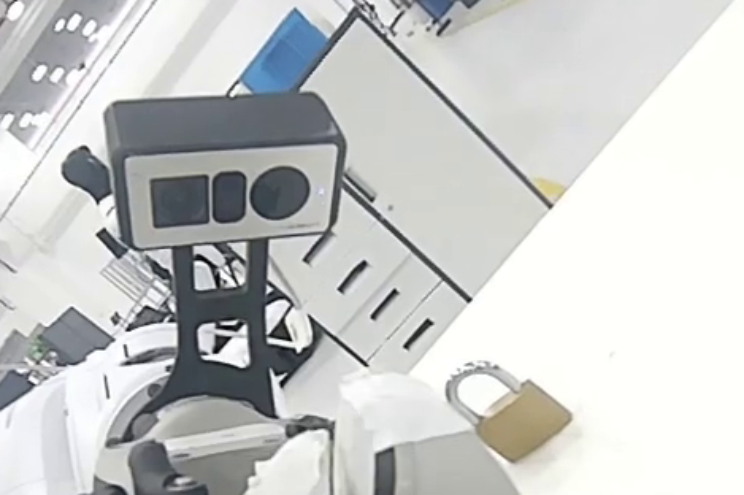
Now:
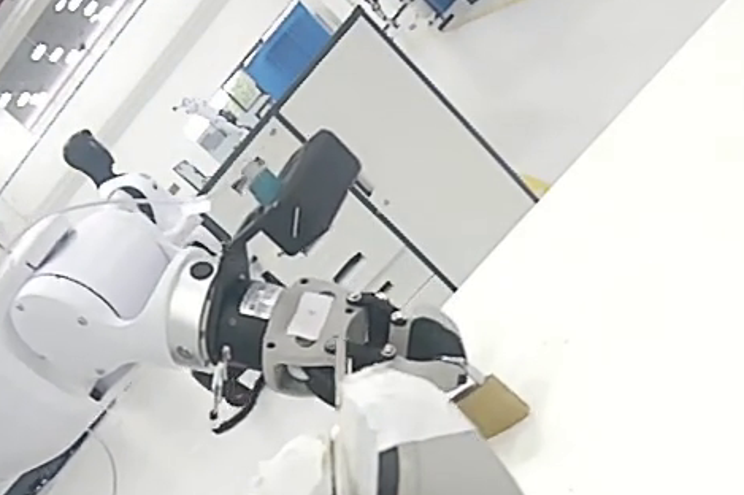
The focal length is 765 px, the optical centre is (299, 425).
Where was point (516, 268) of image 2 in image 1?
[540, 273]
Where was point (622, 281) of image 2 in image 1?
[665, 284]
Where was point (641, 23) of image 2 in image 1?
[646, 18]
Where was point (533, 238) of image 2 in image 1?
[554, 241]
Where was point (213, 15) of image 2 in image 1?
[212, 29]
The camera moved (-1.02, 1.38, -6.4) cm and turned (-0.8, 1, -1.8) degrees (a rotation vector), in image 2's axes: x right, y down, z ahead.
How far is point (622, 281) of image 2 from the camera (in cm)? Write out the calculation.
In image 1: (665, 284)
Lens distortion: small
With the camera's turn undone = (665, 284) rotated by (0.8, -1, 1.8) degrees = (654, 285)
Parallax in x = 654 − 622 = 32 px
Pixels from centre = 654 − 299 = 355 px
Depth = (focal length × move right − pixels from centre × move ahead) ÷ parallax = (765 × (-1.02) − 355 × (-6.4)) ÷ 32 = (-780.3 − (-2272)) ÷ 32 = 1491.7 ÷ 32 = 46.6 cm
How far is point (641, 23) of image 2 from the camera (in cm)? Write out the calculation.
In image 1: (646, 18)
Lens distortion: small
With the camera's turn undone = (646, 18) rotated by (0.8, -1, 1.8) degrees = (645, 18)
Parallax in y = 18 − 23 = -5 px, too small to triangulate
Estimated depth ≈ 299.9 cm
